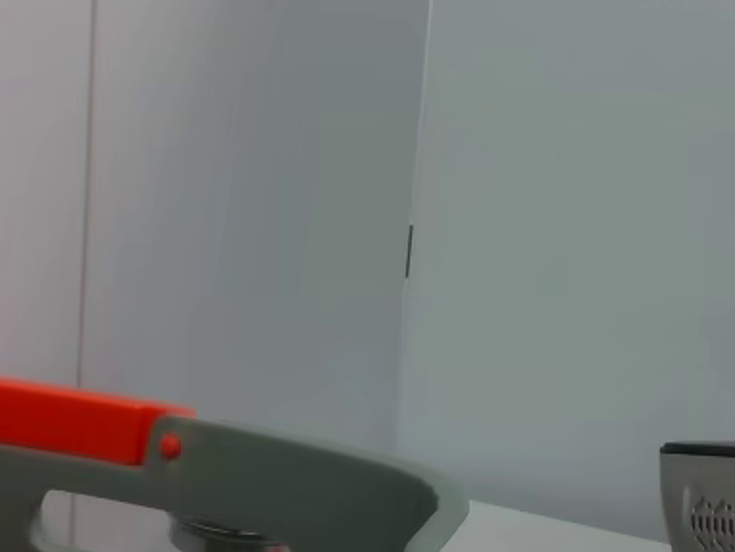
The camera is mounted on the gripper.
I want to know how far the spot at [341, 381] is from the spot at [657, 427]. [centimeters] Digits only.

24.4

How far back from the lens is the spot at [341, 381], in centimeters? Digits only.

84.1

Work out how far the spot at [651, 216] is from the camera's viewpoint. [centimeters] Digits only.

85.9

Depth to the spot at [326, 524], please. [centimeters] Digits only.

41.0

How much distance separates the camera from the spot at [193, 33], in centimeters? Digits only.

62.3

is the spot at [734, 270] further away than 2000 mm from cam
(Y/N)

N

